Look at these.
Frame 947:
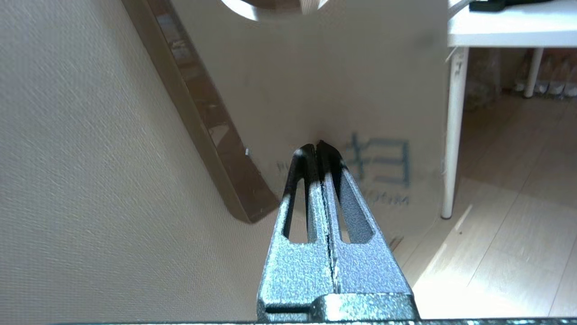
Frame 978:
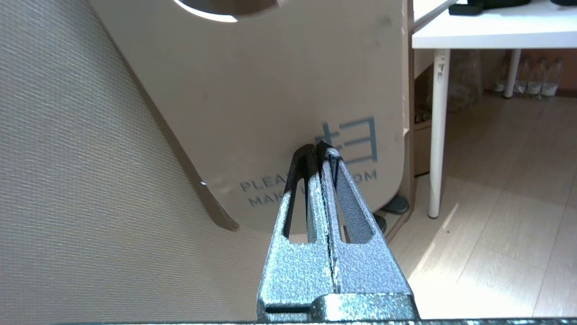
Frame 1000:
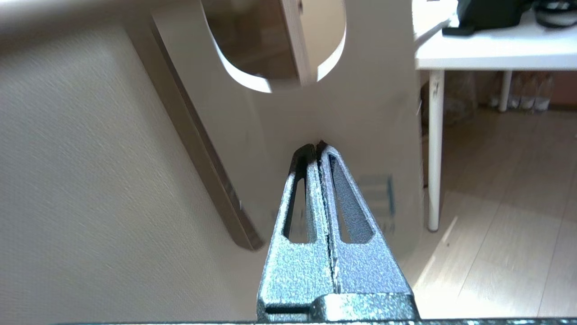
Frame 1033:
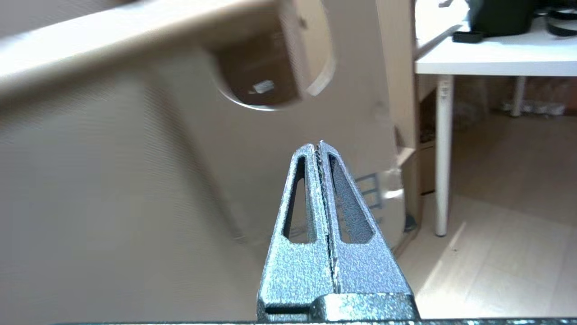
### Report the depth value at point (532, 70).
67.7 cm

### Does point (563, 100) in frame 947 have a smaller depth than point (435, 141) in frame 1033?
nope

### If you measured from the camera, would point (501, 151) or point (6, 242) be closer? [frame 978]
point (6, 242)

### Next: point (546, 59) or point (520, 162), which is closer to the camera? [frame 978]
point (520, 162)

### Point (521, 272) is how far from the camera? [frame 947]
95.1 cm

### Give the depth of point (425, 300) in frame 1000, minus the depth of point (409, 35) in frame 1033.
24.2 cm

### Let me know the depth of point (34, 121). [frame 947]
11.9 cm

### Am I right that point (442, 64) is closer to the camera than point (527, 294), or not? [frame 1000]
yep

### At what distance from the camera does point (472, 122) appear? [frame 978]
156.5 cm

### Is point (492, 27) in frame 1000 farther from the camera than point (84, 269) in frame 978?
yep

